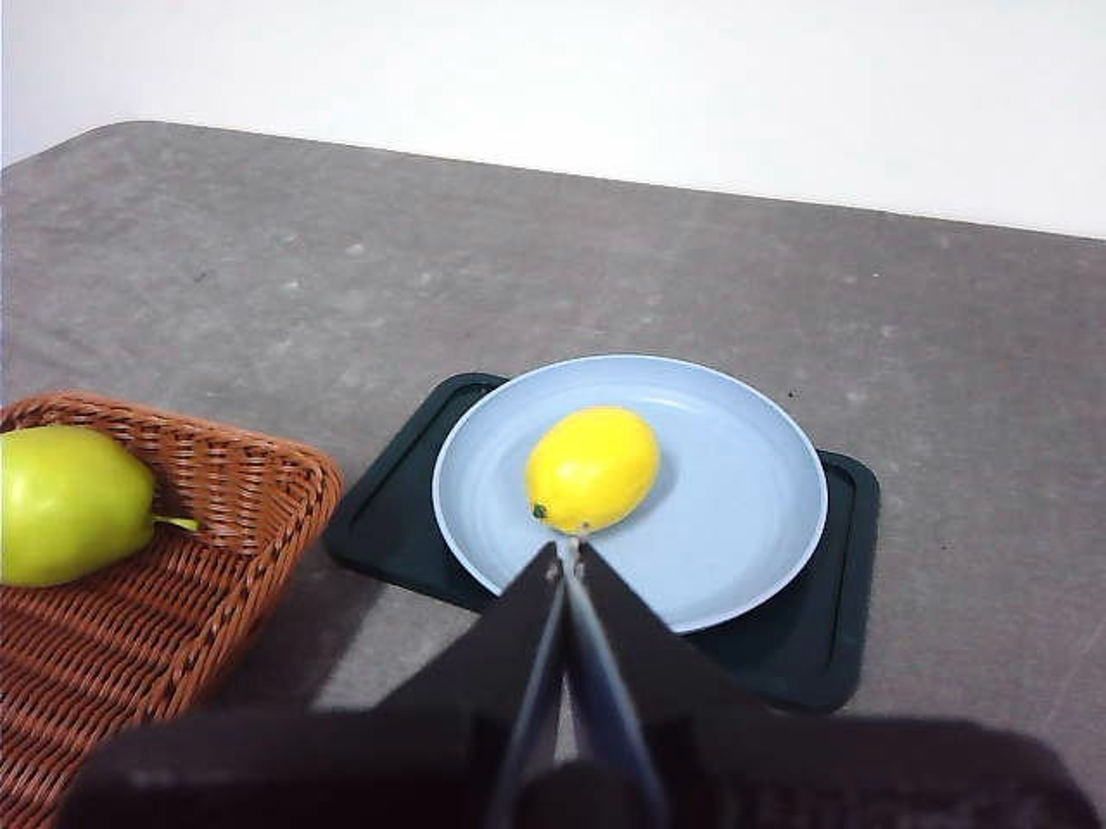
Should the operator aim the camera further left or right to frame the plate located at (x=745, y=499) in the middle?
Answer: right
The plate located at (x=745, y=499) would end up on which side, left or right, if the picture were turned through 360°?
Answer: right
